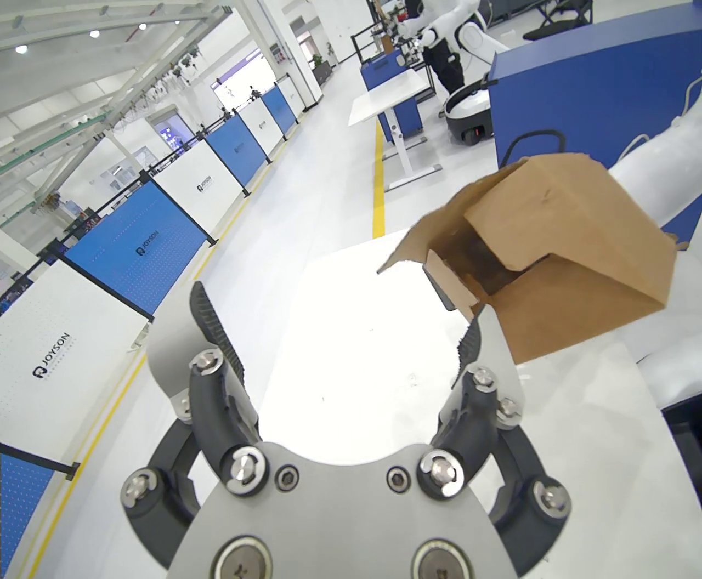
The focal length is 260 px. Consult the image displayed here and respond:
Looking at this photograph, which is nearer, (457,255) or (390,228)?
(457,255)

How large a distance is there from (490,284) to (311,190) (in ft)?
10.831

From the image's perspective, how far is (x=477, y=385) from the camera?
8.2 cm

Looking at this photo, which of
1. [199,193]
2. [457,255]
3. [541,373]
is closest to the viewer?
[457,255]

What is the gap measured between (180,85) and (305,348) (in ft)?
24.898

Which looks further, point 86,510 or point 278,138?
point 278,138

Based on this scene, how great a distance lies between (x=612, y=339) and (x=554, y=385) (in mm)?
102

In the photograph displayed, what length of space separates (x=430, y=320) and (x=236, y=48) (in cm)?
797.7

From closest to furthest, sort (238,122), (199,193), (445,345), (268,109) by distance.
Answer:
(445,345), (199,193), (238,122), (268,109)

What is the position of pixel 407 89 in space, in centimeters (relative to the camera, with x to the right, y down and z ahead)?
(46.9, -149.4, 182.2)

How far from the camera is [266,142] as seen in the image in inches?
197.05

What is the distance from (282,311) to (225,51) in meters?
7.094

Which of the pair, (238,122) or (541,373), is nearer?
(541,373)

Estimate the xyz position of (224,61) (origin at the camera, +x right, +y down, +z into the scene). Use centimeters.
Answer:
(-265.7, -532.0, 559.6)

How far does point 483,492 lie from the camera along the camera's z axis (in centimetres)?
29.3

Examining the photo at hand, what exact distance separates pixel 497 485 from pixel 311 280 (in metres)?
0.578

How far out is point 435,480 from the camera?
0.058 metres

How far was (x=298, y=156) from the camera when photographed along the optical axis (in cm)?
446.2

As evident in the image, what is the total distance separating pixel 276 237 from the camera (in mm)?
2762

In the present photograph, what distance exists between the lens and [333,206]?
2.602 m

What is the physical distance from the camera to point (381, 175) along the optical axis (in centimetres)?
254.1

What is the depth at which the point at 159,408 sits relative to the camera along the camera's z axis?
1.874m

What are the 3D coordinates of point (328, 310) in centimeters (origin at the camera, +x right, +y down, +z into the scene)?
(-3.2, 3.2, 62.4)
